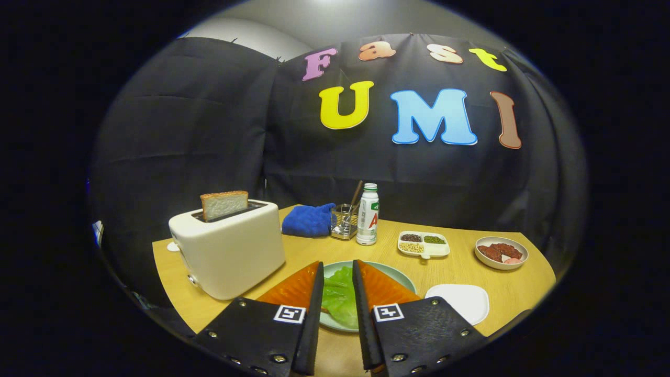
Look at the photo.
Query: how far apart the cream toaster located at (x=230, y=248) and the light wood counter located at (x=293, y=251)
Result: ~24.2 cm.
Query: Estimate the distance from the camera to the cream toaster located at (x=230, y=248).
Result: ~21.8 cm.
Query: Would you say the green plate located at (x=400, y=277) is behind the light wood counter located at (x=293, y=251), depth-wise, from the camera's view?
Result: No.
